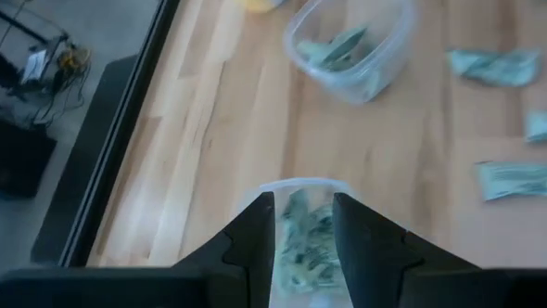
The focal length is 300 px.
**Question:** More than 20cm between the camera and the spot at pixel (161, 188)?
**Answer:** Yep.

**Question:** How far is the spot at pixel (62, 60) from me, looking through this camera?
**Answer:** Roughly 268.5cm.

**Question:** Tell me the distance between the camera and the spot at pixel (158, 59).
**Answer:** Roughly 42.5cm.

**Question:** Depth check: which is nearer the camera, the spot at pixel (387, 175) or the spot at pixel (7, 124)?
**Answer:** The spot at pixel (387, 175).

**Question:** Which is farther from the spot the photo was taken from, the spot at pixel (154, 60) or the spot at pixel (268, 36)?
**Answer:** The spot at pixel (154, 60).

